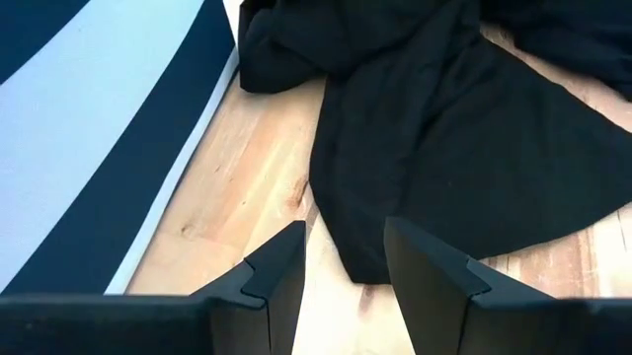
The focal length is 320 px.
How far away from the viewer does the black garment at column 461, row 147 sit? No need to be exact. Around 24 centimetres.
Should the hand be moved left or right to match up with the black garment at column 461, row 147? Right.
